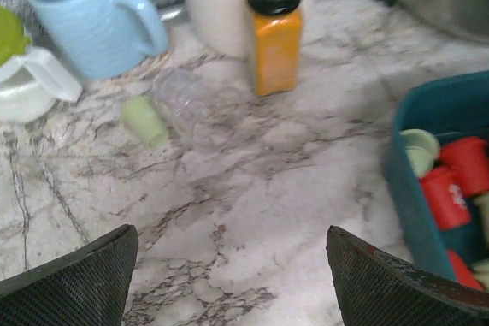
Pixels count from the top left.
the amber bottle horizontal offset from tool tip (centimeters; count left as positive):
-4.1
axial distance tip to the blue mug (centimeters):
22.6
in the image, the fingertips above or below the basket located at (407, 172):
below
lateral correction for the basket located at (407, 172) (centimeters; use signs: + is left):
-12.3
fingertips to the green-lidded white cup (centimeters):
26.5
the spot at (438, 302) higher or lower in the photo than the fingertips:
lower
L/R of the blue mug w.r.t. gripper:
left
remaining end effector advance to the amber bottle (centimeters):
18.6
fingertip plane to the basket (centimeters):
7.2
